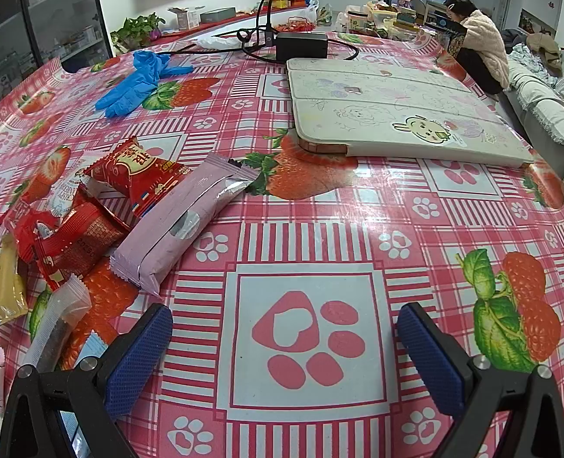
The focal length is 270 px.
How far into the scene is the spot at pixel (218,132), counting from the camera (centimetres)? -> 23.5 cm
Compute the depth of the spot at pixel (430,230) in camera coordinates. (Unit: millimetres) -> 162 mm
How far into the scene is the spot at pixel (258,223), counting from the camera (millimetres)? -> 166 mm
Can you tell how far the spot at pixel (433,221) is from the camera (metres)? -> 0.167 m
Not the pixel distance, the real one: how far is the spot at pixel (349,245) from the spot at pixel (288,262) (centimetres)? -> 3.8 cm
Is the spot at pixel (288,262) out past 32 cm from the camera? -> no
